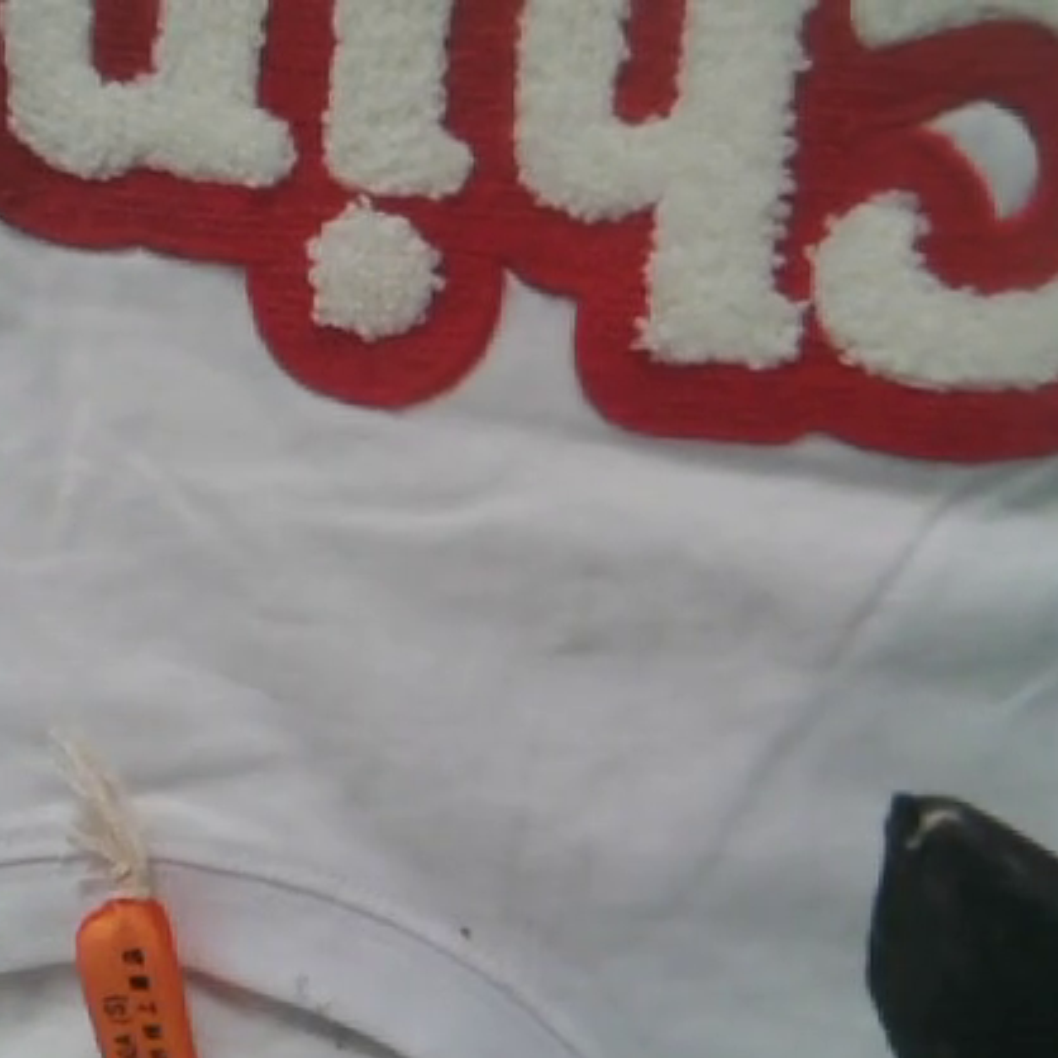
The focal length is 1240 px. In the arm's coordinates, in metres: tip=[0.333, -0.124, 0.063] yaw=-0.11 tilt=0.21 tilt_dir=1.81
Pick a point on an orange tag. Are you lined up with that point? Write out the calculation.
Orange tag: pixel (145, 1026)
Going straight down, the gripper lands at: (425, 674)
Offset right in the picture ≈ -0.042 m
Offset up in the picture ≈ -0.052 m
Picture right, in the arm's axes = (cos(yaw), sin(yaw)) = (cos(-0.11), sin(-0.11)) = (0.994, -0.110)
Picture up, in the arm's axes = (-sin(yaw), cos(yaw)) = (0.110, 0.994)
Move = offset right × picture right + offset up × picture up = -0.042 × (0.994, -0.110) + (-0.052) × (0.110, 0.994) = (-0.047, -0.047) m
Goal = tip + move = (0.333, -0.124) + (-0.047, -0.047) = (0.286, -0.171) m
Distance to move = √((-0.047)² + (-0.047)²) = 0.066 m
Lined up (within 0.02 m)? 0.066 ≥ 0.02, so no
